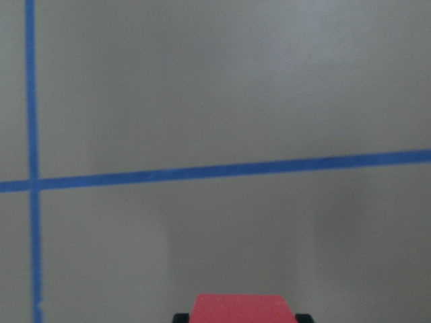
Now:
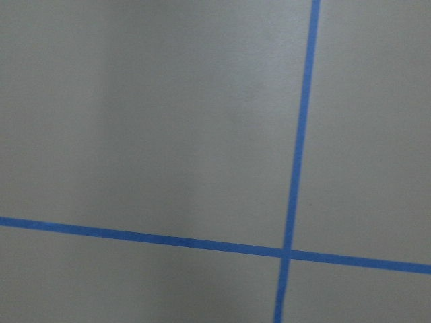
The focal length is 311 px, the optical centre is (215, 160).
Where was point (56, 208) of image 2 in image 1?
[174, 147]
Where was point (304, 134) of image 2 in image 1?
out of view
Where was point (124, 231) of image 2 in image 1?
[272, 160]
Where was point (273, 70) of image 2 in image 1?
out of view
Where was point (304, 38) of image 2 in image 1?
out of view
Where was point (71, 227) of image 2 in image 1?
[197, 168]
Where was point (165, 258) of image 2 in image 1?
[339, 187]
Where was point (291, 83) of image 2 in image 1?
out of view
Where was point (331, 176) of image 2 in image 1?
out of view
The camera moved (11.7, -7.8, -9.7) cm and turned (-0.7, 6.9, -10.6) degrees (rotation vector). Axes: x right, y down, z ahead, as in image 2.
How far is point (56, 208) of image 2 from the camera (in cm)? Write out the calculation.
Match in image 1: (174, 147)
Lens distortion: small
Without the rotation = (174, 147) rotated by (0.7, -6.9, 10.6) degrees = (139, 132)
Parallax in x = 139 - 56 = 83 px
Pixels from centre = 139 - 215 = -76 px
Depth = (focal length · move right - pixels from centre · move ahead) / parallax = (311 · 11.7 - (-76) · (-9.7)) / 83 = (3638.7 - 737.2) / 83 = 2901.5 / 83 = 35.0 cm
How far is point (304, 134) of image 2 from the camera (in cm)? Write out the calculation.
Match in image 1: out of view, so can't triangulate
Depth ≈ 36.0 cm
